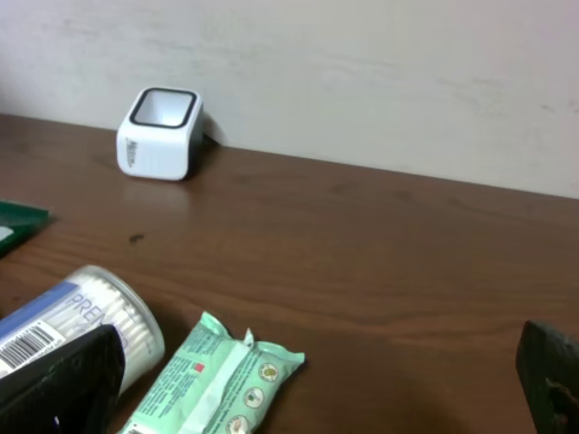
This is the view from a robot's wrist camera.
Operator: how far forward must the claw go to be level with the green packet near column 224, row 374
Give it in centimeters. Digits only.
Robot: 10.7
Operator: how to center the jaws on the green packet near column 224, row 374? left or right, up or down, how much
Give it in centimeters. Digits only. Count left and down as positive.
Robot: (5.6, 11.9)
